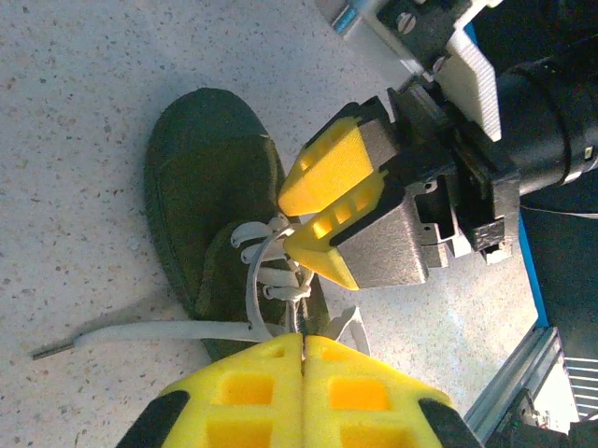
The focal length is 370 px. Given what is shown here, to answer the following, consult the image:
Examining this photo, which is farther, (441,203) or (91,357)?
(91,357)

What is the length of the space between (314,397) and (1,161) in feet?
0.668

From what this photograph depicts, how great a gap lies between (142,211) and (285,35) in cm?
22.0

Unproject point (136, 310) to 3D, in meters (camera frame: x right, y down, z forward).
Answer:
(-0.095, 0.051, 0.212)

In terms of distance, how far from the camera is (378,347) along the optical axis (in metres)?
0.349

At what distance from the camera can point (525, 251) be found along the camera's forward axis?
27.70 inches

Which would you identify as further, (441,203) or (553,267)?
(553,267)

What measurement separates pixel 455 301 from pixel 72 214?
0.430 metres

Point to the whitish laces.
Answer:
[266, 280]

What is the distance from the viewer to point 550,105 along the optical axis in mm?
150

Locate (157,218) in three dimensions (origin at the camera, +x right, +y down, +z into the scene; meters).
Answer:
(-0.080, -0.003, 0.205)

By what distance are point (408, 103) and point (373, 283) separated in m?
0.086

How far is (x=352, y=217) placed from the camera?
15.6 centimetres

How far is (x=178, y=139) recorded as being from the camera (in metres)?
0.209

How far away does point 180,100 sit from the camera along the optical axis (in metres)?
0.222

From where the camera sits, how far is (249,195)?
0.747 ft

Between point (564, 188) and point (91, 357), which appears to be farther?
point (564, 188)

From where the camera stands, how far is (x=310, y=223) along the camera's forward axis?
0.571 feet
